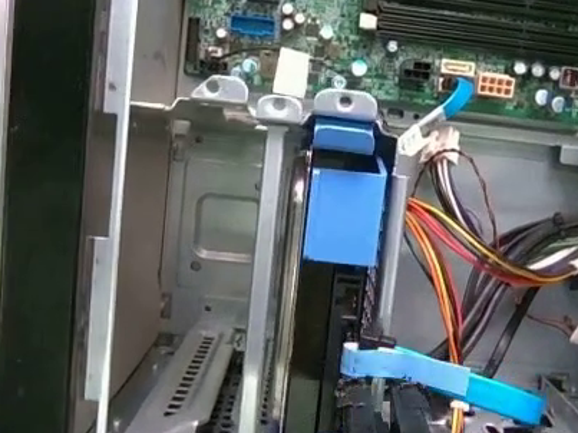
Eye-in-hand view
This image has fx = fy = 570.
the disk at pixel (349,210) ↔ pixel (233,62) distance ... 16.2 centimetres
distance camera to the disk at pixel (349,210) ... 16.0 centimetres
pixel (527,48) vs pixel (442,364) depth delta ... 11.7 centimetres
depth to pixel (233,62) ... 29.5 centimetres
depth excess of pixel (522,171) over pixel (136,194) ... 5.2 centimetres
pixel (519,288) observed depth ... 31.7 centimetres
